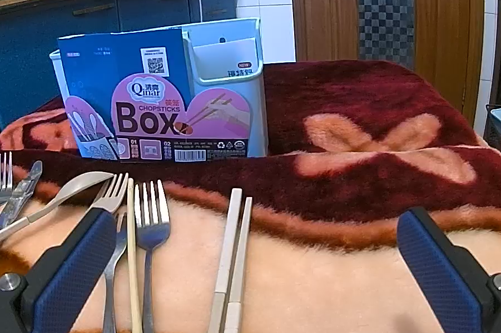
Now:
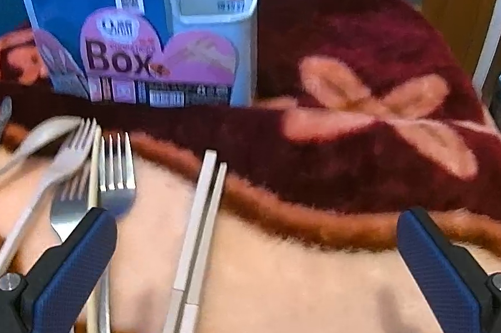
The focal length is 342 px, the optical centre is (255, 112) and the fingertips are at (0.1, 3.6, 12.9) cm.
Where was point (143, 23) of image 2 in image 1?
[168, 85]
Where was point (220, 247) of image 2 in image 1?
[254, 260]
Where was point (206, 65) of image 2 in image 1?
[224, 121]
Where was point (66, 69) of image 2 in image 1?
[96, 133]
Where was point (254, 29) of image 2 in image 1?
[263, 90]
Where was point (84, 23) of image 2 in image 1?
[115, 87]
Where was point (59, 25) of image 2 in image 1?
[90, 92]
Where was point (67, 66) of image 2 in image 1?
[97, 130]
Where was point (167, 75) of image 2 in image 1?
[190, 133]
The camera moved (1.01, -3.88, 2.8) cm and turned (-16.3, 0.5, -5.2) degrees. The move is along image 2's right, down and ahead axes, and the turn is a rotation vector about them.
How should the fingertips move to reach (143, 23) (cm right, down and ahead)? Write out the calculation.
Same point in image 1: (168, 85)
Lens distortion: too large to triangulate
Depth ≈ 20.9 cm
Right of the camera ≈ -7.3 cm
Down from the camera ≈ -5.9 cm
Offset = (right, down, depth) - fingertips = (-7.3, -5.9, 20.9) - (0.1, 3.6, 12.9) = (-7.4, -9.5, 8.0) cm
Between the fingers? no
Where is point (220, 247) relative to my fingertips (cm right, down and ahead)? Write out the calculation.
Same point in image 1: (254, 260)
Lens distortion: small
Without the rotation = (254, 260) rotated by (16.3, -0.5, 5.2) degrees = (243, 154)
Disparity in y = 154 - 247 = -93 px
Pixels from centre = 154 - 112 = 42 px
Depth = (focal length * move down - pixels from centre * move ahead) / disparity = (342 * (-3.88) - 42 * 2.8) / (-93) = (-1326.96 - 117.6) / (-93) = -1444.56 / (-93) = 15.5 cm
Right of the camera ≈ -1.7 cm
Down from the camera ≈ 6.5 cm
Offset = (right, down, depth) - fingertips = (-1.7, 6.5, 15.5) - (0.1, 3.6, 12.9) = (-1.8, 2.9, 2.6) cm
Between the fingers? no
